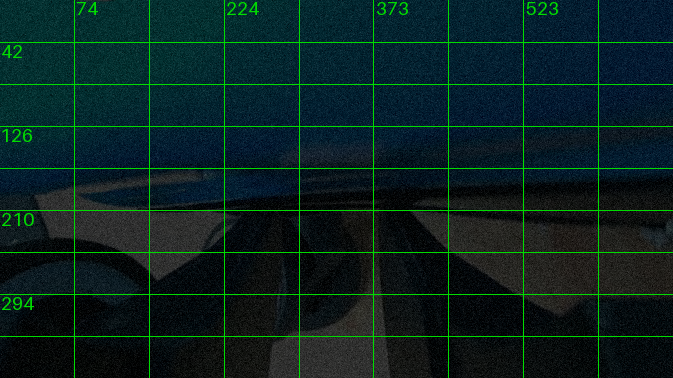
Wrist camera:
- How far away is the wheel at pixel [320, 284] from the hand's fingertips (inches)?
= 4.1
